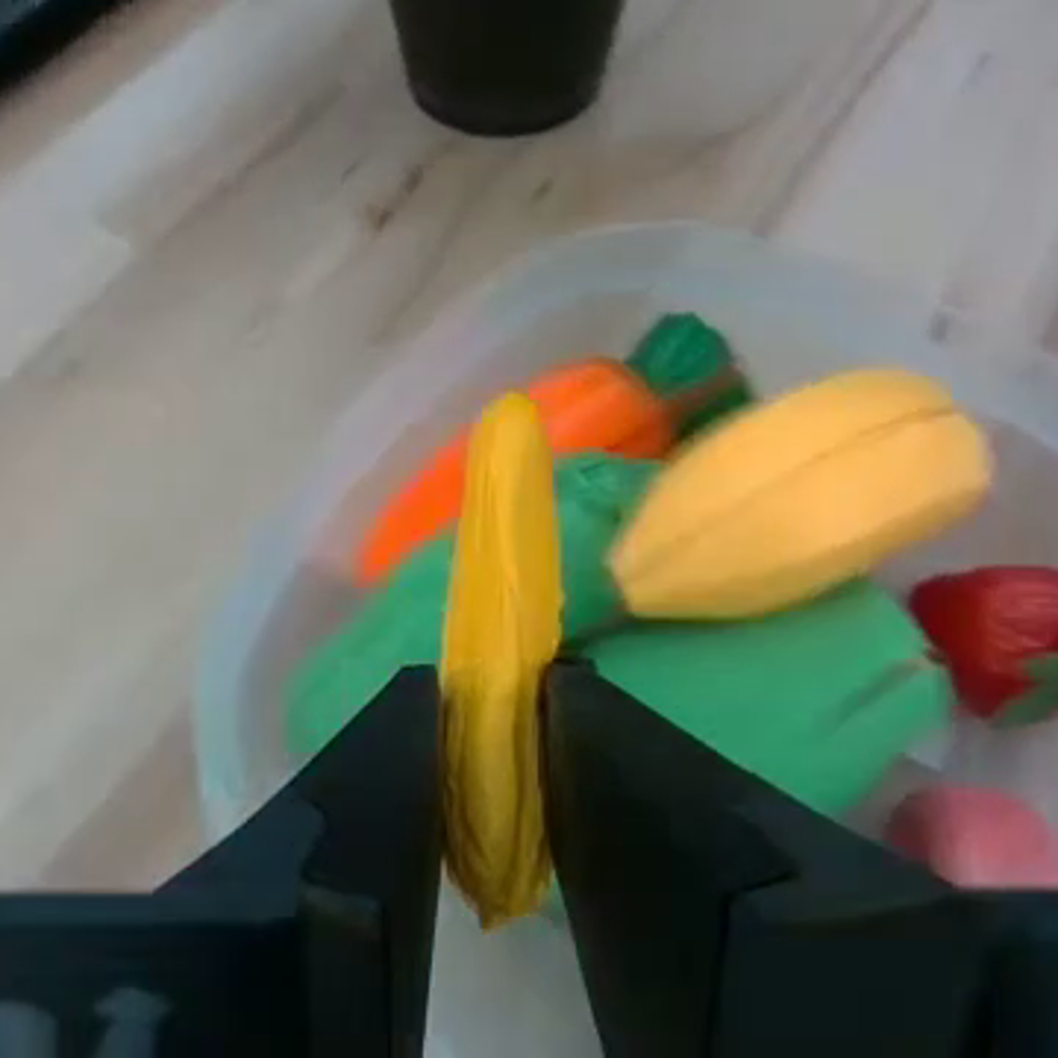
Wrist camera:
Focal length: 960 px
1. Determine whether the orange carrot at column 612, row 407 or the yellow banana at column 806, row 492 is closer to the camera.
The yellow banana.
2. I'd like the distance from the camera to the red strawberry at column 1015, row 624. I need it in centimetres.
17 centimetres.
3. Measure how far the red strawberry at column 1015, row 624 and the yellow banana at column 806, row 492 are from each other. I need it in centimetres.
6 centimetres.
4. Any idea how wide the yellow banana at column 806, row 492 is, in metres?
0.03 metres.
